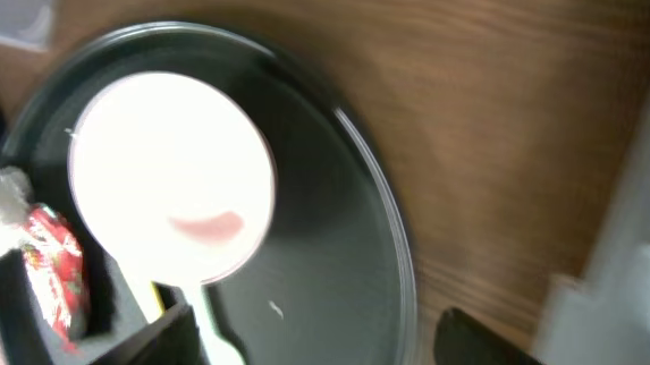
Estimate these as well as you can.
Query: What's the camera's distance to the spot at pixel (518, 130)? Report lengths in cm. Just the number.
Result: 20.4
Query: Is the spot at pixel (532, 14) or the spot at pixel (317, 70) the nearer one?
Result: spot at pixel (532, 14)
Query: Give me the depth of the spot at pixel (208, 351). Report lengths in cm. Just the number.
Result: 26.0
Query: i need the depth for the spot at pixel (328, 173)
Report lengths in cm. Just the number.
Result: 23.3
